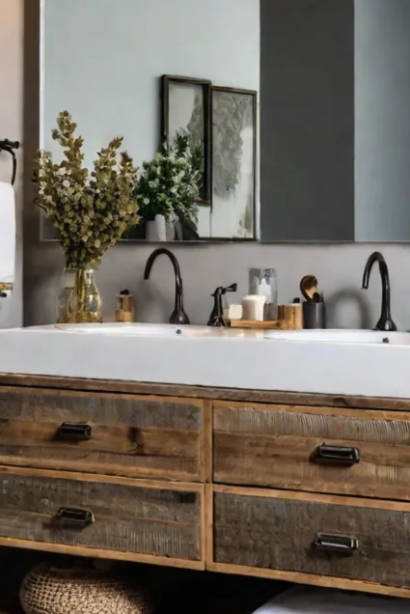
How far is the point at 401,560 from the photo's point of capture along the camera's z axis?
8.40 feet

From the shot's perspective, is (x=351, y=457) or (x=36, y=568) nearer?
(x=351, y=457)

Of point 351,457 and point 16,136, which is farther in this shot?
point 16,136

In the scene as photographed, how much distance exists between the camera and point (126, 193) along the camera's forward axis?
10.7 feet

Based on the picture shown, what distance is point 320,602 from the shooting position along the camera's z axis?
2819 millimetres

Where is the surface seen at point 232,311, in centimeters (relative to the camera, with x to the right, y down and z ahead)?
(7, 1, 321)

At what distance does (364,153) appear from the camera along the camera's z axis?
10.2 feet

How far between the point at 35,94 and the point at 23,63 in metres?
0.10

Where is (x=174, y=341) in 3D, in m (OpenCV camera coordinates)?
(-0.07, 0.08, 2.82)

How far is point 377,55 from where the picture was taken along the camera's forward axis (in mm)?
3077

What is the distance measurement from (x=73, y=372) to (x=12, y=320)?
716 millimetres

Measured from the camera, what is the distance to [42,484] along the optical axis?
2962mm

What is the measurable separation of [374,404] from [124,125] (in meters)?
1.27

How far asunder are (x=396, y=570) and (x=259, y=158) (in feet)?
3.95

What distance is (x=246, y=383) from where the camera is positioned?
9.00 ft

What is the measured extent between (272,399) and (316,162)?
2.50 ft

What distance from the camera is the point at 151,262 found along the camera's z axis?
11.0 feet

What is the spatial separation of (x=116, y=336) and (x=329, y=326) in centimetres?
62

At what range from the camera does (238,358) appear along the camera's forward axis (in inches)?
108

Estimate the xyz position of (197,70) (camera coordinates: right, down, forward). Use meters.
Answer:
(-0.02, -0.65, 3.33)

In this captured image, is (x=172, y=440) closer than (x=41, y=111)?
Yes
